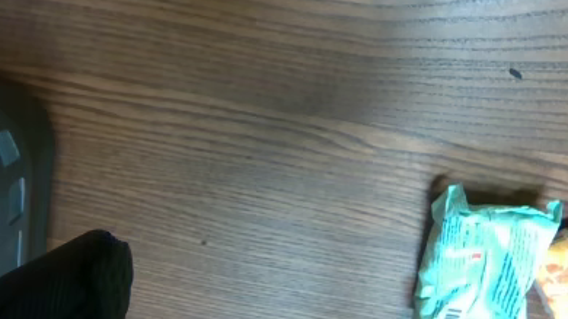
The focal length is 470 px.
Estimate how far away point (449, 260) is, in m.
0.274
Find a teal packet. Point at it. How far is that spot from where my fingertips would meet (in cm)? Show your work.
Where the fingertips would meet: pixel (346, 260), depth ≈ 9.5 cm
Teal packet: pixel (487, 239), depth ≈ 26.8 cm
Forward = object depth - fingertip depth = 26.8 - 9.5 = 17.3 cm
Right of the fingertips ≈ 7.8 cm
Down from the fingertips ≈ 4.9 cm
Total distance = √(forward² + right² + down²) = √(17.3² + 7.8² + 4.9²) = 19.6 cm
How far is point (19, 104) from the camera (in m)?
0.265
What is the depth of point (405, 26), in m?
0.268
